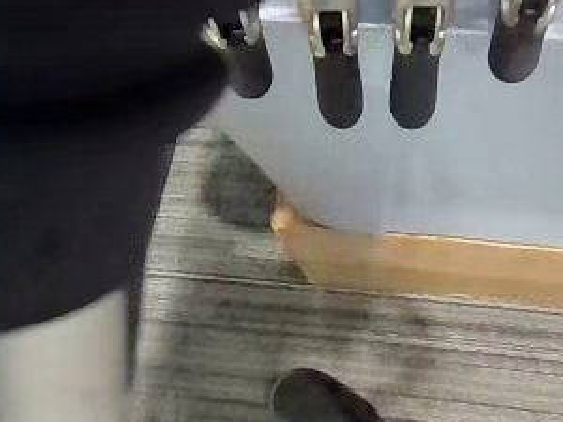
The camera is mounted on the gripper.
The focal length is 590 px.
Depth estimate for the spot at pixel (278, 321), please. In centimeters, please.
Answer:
60.5 cm
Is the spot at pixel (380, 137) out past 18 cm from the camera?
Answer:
yes
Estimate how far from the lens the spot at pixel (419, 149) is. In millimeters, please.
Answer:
276 mm
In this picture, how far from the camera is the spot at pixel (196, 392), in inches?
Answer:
23.4 in
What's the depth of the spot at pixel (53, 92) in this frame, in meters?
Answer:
0.056 m
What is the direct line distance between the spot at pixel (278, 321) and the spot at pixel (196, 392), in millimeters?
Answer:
102 mm
